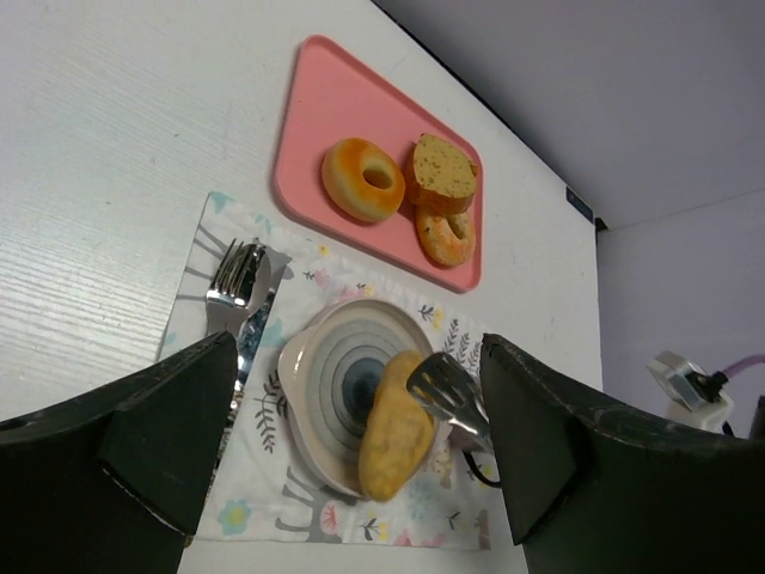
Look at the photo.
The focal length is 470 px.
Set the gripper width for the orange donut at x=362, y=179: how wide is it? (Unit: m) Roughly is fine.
0.09 m
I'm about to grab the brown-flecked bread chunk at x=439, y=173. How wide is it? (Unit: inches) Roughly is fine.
3 in
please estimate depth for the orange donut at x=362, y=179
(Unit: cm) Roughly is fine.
47 cm
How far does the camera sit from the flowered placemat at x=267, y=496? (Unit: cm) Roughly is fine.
38 cm
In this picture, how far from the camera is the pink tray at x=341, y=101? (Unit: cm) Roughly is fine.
52 cm
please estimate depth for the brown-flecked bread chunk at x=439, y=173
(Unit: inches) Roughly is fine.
21 in
